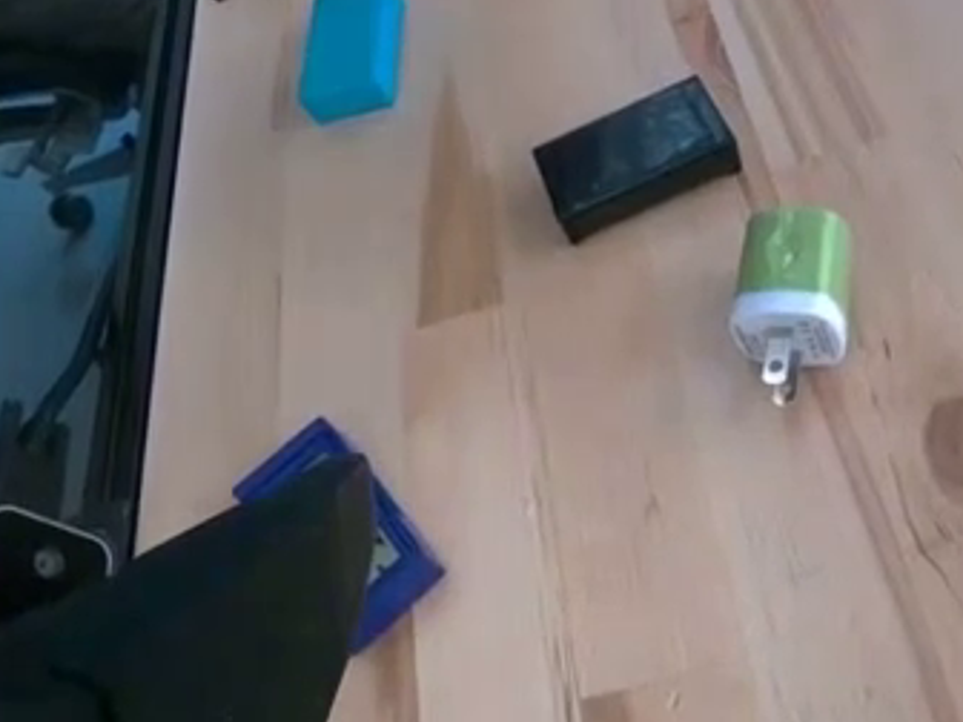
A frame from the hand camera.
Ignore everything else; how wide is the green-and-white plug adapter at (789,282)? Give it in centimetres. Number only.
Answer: 3.1
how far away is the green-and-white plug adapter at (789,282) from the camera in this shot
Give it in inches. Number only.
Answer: 9.7
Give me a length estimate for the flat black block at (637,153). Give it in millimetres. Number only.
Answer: 61
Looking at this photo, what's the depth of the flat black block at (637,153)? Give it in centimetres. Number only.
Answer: 30.2
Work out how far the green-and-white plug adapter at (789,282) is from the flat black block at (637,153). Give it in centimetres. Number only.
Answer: 8.1
